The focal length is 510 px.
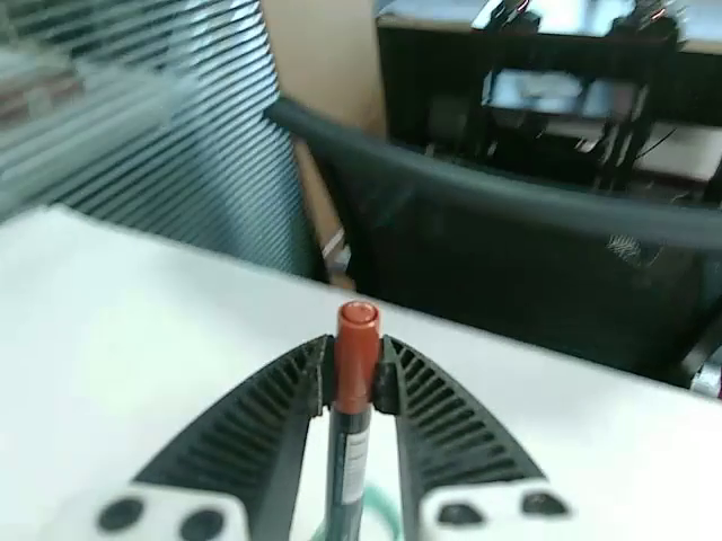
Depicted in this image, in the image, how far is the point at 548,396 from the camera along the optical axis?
1.408 feet

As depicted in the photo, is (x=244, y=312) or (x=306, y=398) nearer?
(x=306, y=398)

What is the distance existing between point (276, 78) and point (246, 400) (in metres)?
1.111

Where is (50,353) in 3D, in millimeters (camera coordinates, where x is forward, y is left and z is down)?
(462, 294, 75)

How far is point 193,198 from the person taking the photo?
1.006 m

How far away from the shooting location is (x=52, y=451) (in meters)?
0.397

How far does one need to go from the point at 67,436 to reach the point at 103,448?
34mm

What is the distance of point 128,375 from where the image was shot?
443 millimetres

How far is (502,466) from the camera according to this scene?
0.086 meters

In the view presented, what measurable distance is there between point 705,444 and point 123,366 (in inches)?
19.27

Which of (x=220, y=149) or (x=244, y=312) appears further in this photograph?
(x=220, y=149)

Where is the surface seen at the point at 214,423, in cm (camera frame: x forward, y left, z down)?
(9.4, 3.0, 2.8)

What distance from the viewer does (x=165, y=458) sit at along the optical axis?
84 mm

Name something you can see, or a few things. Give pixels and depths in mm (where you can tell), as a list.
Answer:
- black mesh chair (508, 225)
- red-capped pen (358, 329): 122 mm

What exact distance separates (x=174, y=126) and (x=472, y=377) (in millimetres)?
746

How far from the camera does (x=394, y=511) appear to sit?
0.358m

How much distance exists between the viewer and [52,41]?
69.3 cm
